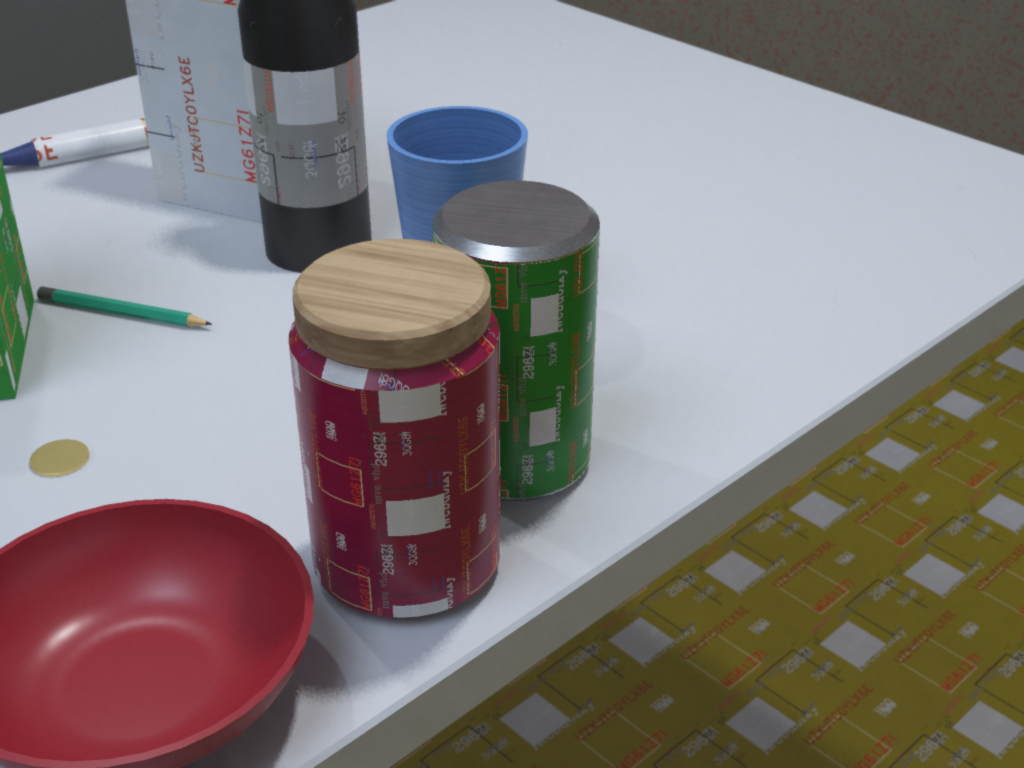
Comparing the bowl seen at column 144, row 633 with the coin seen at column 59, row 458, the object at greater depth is the coin.
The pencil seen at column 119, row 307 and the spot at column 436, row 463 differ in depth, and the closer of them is the spot at column 436, row 463.
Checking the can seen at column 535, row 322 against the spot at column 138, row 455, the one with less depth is the can seen at column 535, row 322.
